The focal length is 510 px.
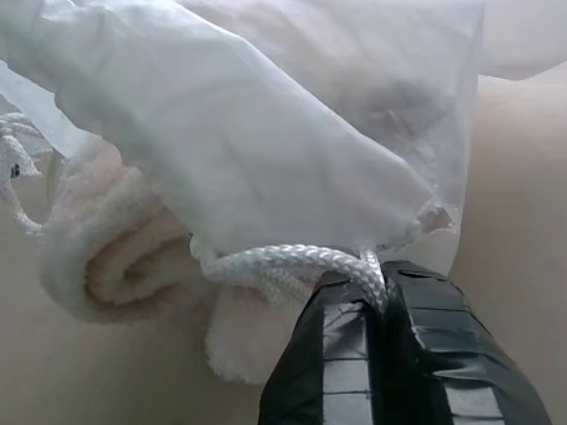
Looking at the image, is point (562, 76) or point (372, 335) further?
point (562, 76)

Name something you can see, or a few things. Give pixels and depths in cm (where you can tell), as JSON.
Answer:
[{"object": "small cream-white rolled terry cloth", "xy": [131, 270]}, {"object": "white braided drawstring", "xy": [284, 260], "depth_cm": 8.4}]

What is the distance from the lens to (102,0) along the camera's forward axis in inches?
3.99

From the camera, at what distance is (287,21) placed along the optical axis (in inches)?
5.32

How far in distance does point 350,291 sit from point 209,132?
0.039 metres

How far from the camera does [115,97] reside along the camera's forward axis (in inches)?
3.71

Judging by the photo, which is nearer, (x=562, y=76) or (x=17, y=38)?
(x=17, y=38)

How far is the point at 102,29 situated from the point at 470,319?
0.267 feet

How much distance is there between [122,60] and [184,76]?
1.2cm

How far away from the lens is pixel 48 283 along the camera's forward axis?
0.128 metres

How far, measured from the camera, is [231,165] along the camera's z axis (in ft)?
0.307

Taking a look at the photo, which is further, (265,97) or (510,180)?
(510,180)

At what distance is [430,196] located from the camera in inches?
4.14

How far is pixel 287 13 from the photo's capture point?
136 mm

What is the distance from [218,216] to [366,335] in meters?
0.037

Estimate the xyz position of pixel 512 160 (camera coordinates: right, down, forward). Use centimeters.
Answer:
(9.1, -2.0, 20.1)

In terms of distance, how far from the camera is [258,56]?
9.7cm

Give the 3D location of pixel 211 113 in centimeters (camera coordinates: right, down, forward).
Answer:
(-1.3, -1.8, 9.4)
